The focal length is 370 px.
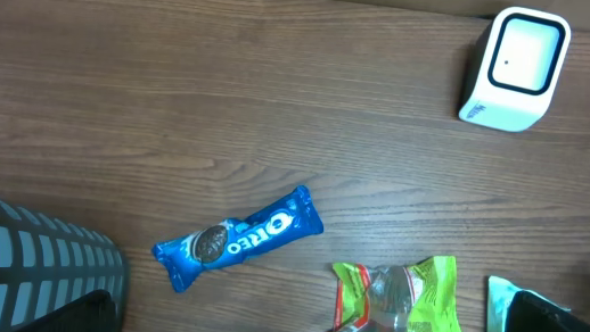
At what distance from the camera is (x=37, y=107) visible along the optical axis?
50.4 cm

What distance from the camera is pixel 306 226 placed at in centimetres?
43.2

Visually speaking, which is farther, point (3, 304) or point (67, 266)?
point (67, 266)

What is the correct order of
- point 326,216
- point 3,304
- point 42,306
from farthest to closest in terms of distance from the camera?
1. point 326,216
2. point 42,306
3. point 3,304

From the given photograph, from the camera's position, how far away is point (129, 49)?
0.52 m

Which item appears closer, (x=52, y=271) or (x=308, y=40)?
(x=52, y=271)

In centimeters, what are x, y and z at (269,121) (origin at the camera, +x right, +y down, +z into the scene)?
(-3.3, -5.9, 49.1)

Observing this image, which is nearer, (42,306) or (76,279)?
(42,306)

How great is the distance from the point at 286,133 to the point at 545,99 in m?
0.31

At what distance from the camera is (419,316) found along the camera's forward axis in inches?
15.66

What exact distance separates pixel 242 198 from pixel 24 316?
258 mm

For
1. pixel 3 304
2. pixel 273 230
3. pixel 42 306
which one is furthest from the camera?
pixel 273 230

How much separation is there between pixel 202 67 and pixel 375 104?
0.24 metres

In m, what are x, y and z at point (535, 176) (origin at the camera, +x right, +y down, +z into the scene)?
(0.311, 0.014, 0.465)

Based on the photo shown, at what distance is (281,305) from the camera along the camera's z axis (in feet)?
1.43

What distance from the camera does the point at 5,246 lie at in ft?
0.75

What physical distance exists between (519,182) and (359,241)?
0.22 metres

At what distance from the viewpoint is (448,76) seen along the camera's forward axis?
19.70 inches

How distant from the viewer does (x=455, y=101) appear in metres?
0.49

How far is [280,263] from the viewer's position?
0.45 m

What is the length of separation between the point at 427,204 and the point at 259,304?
241 millimetres

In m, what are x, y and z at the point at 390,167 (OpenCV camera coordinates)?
(0.122, 0.002, 0.472)

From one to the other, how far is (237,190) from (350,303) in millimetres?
194
